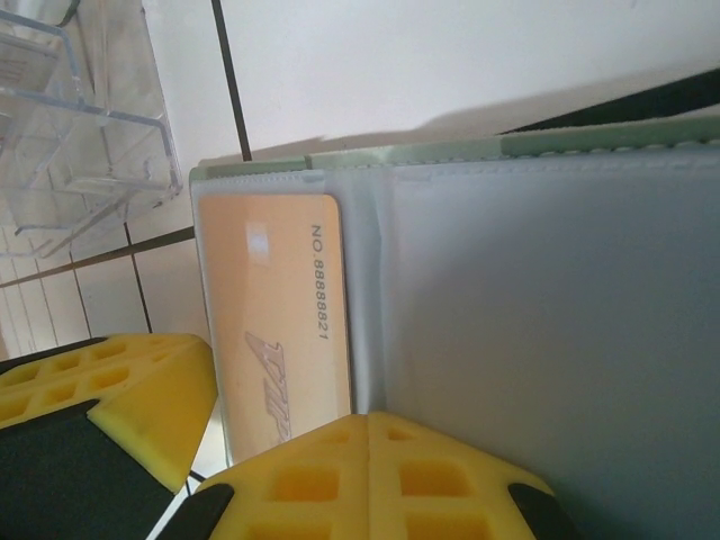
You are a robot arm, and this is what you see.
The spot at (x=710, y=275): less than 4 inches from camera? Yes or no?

yes

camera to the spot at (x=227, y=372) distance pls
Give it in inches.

5.0 inches

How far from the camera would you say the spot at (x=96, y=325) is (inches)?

9.8 inches

